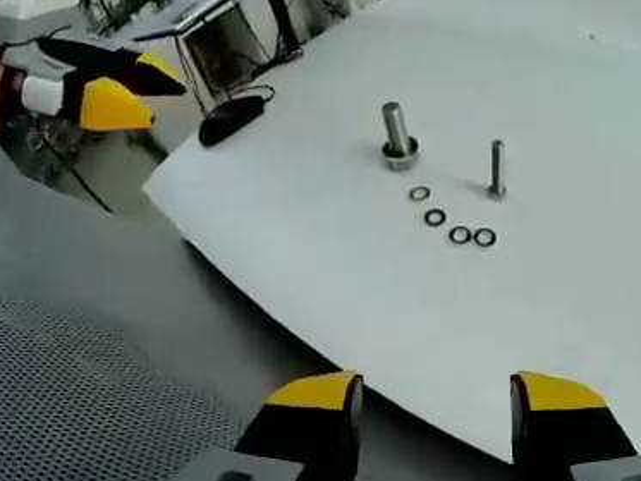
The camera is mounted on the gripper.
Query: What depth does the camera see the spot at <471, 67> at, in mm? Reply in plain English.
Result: The distance between the lens and the spot at <471, 67> is 419 mm.
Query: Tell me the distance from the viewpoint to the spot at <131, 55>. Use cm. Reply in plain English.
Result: In camera coordinates, the spot at <131, 55> has a depth of 22.3 cm.
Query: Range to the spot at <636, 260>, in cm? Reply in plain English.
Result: From where the picture was taken, the spot at <636, 260> is about 20.4 cm away.
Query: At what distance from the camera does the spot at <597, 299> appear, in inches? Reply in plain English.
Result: Relative to the camera, the spot at <597, 299> sits at a depth of 8.1 in.
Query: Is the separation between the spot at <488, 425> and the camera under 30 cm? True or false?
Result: True.
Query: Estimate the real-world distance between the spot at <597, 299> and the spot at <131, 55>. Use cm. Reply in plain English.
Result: The actual distance between the spot at <597, 299> and the spot at <131, 55> is close to 39.5 cm.
